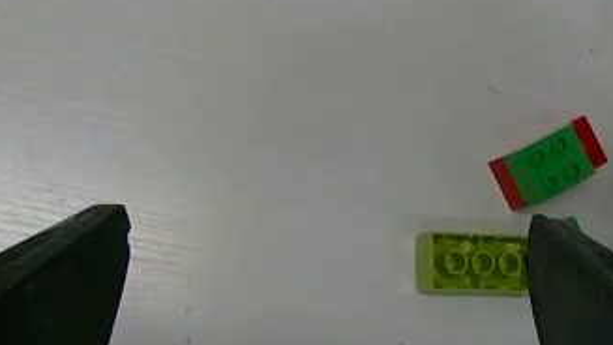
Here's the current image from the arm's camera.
In a left-to-right mirrored copy of this picture, which half holds the green brick at [553, 165]: left or right?
=> Left
To slip past the green brick at [553, 165] without contact, should the gripper travel along the right or left part of the frame?
=> Left
